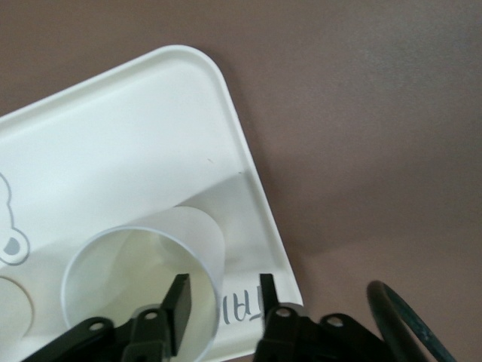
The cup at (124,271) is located 64 millimetres from the end effector's fingertips.
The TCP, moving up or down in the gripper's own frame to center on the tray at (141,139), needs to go 84 millimetres up.
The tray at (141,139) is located 115 millimetres from the end effector's fingertips.
